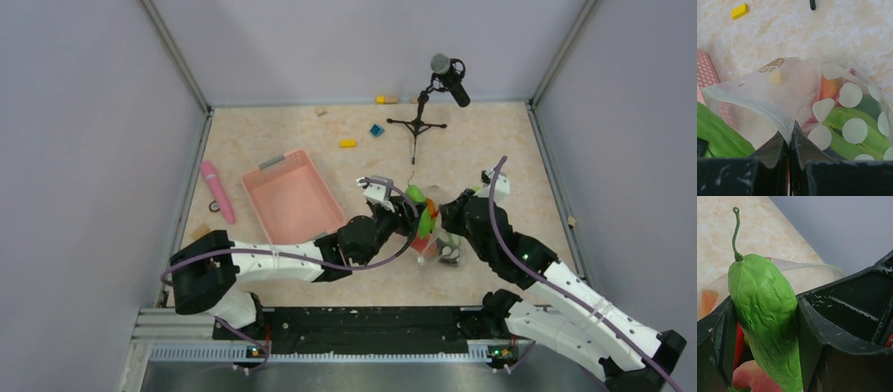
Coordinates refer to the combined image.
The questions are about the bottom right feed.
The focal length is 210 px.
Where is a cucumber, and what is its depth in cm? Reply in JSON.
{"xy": [764, 285], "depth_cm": 11.5}
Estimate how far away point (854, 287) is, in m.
0.174
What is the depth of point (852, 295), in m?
0.175
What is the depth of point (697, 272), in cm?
41.0
